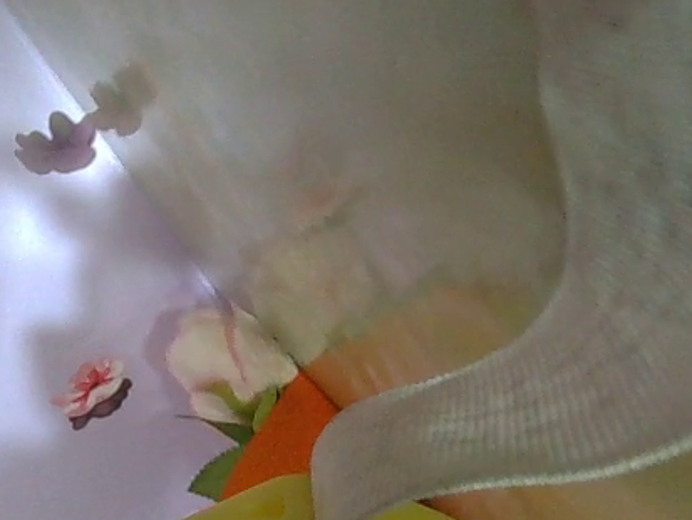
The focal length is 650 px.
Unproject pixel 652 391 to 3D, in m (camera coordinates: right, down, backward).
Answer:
(0.030, 0.013, -0.067)

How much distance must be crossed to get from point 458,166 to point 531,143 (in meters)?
0.014

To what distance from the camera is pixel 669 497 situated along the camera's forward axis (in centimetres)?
9.3

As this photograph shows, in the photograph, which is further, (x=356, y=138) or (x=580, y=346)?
(x=356, y=138)

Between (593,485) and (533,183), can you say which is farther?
(593,485)

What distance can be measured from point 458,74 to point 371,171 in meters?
0.034

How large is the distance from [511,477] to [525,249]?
1.02 inches

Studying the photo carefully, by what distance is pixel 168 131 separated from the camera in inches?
7.69

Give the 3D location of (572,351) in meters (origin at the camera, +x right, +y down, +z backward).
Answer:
(0.025, 0.010, -0.074)

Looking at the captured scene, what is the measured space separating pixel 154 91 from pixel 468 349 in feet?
0.370

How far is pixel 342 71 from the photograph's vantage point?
0.084 m

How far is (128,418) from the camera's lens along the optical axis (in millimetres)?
396

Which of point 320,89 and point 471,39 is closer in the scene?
point 471,39

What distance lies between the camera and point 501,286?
0.090 metres

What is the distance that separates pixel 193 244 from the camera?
331mm

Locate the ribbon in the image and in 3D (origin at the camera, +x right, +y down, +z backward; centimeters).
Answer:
(634, 349), at (2.9, 0.9, -6.8)

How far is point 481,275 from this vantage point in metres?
0.093

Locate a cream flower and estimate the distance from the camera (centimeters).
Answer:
[223,358], 31.2 centimeters

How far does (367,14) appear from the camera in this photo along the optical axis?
0.234 feet
